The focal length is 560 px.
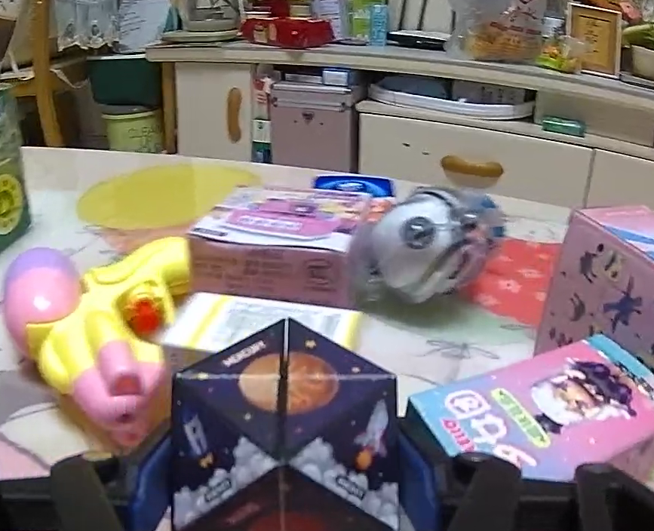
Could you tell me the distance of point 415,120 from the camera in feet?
3.599

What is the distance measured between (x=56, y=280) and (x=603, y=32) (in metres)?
1.182

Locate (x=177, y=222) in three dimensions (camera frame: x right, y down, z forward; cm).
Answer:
(-8.7, -2.6, 32.2)

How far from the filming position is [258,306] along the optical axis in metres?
0.170

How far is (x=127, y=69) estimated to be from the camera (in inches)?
53.63

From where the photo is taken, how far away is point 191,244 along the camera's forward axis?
21.2 cm

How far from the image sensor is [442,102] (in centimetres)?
109.8

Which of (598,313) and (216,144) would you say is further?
(216,144)

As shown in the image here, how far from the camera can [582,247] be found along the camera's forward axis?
0.170 m

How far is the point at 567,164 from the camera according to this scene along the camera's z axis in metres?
1.020

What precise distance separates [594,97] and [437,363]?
968 mm

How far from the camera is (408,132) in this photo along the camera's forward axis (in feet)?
3.649

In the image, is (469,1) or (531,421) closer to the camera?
(531,421)

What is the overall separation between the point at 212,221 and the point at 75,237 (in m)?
0.131

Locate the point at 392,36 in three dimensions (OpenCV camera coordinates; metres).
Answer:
(0.158, -0.535, 1.231)

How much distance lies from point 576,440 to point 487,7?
3.572 ft

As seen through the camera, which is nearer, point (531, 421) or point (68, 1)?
point (531, 421)

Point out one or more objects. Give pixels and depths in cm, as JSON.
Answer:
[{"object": "pink box", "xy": [541, 412], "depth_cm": 12.5}, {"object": "space-print cube", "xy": [285, 449], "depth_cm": 9.0}]
